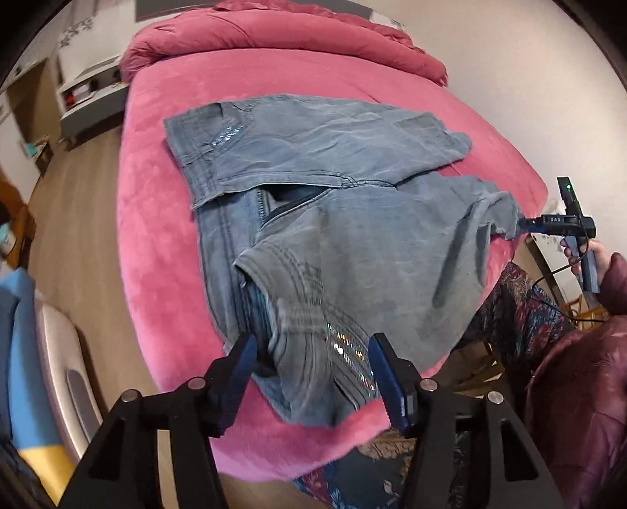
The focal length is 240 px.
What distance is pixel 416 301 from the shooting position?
212mm

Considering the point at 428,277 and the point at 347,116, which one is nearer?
the point at 428,277

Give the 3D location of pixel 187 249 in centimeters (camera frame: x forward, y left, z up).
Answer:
(20.7, 11.6, 2.1)

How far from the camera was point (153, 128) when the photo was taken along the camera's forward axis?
0.923 ft

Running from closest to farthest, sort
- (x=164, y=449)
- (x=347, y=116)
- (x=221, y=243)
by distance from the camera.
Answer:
(x=221, y=243) → (x=347, y=116) → (x=164, y=449)

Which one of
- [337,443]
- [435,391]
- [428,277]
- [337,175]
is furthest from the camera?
[337,175]

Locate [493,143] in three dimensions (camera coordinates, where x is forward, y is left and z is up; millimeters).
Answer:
(686, -766, 541)

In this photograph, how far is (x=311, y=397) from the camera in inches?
5.58

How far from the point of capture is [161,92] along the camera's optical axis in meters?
0.339

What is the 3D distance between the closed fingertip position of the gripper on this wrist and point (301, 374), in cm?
3.3

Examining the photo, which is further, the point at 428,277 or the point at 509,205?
the point at 509,205

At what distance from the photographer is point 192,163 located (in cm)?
24.1

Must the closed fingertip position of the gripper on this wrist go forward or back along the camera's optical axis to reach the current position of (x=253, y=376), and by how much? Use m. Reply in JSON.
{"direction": "forward", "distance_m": 0.029}

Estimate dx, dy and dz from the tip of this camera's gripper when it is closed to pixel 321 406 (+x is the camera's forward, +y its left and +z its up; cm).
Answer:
(1.8, -0.8, -5.8)

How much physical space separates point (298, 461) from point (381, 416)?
75 mm

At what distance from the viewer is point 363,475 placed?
0.155 m

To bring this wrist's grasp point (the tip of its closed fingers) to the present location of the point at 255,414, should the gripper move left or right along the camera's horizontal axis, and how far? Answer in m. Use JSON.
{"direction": "left", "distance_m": 0.039}

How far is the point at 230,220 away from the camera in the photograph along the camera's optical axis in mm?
205

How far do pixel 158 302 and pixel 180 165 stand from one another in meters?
0.168

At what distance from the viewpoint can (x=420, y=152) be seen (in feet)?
1.132

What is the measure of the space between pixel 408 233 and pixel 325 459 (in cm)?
23.3

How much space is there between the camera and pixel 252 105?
305mm

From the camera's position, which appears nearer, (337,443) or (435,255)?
(337,443)

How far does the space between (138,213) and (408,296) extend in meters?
0.298

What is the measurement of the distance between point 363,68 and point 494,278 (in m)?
0.846

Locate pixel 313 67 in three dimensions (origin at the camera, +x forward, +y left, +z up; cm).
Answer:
(51.7, -1.0, 59.6)

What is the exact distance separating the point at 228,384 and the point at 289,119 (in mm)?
353
